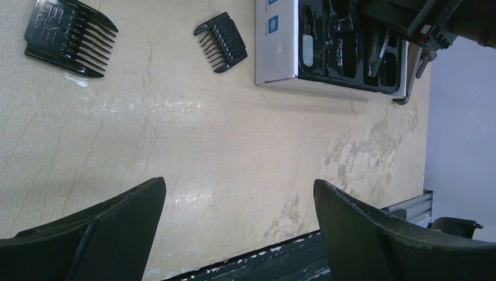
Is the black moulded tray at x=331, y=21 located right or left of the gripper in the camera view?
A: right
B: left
A: right
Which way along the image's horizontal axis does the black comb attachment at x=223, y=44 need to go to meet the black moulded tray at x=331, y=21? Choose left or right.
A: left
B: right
B: right
